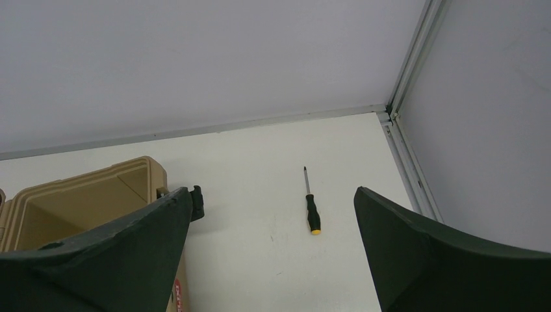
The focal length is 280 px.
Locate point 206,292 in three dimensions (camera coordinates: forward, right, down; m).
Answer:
(0.514, -0.127, 0.246)

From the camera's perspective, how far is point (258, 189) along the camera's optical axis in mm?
615

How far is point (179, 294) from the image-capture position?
450 millimetres

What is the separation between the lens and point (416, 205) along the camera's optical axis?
58.3cm

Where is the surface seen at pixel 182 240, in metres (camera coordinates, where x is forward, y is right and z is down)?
(0.135, -0.045, 0.040)

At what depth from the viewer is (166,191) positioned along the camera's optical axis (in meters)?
0.457

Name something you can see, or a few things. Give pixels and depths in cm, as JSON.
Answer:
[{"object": "screwdriver", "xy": [312, 210], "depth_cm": 56.0}]

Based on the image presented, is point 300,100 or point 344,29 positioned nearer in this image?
point 344,29

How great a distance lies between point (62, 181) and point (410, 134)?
725mm

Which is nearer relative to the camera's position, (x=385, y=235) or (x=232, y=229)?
(x=385, y=235)

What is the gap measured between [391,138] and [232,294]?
0.499m

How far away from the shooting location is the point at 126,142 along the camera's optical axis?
28.28 inches

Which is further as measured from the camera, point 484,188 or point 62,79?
point 62,79

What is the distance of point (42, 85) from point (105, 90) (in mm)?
115

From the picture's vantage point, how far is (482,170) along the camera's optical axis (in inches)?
17.87

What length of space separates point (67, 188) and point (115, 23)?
29.3cm

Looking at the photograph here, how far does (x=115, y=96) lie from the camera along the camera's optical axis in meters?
0.611

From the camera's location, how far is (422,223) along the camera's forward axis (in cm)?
9.3
